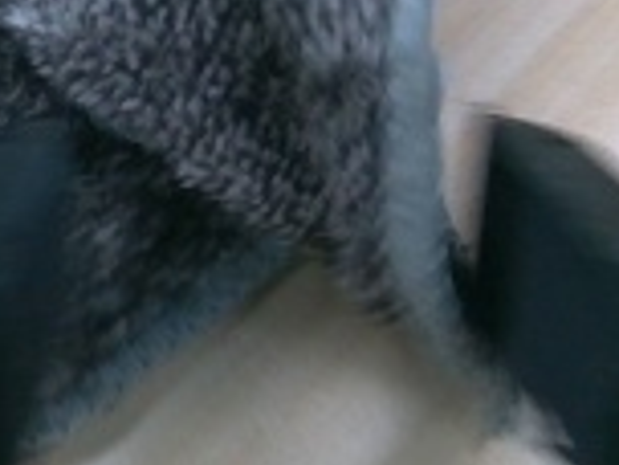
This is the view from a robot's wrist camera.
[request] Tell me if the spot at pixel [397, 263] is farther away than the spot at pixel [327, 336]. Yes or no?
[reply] no
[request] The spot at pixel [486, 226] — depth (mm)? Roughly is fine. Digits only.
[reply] 94
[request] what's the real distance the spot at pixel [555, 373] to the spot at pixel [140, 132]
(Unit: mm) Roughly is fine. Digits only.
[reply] 48
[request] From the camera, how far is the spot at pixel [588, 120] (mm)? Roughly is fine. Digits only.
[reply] 129
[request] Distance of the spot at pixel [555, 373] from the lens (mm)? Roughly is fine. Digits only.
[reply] 83
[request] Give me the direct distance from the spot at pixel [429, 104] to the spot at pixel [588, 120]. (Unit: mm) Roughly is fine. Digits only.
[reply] 52
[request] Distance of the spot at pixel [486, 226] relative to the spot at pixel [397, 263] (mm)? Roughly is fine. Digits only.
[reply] 11
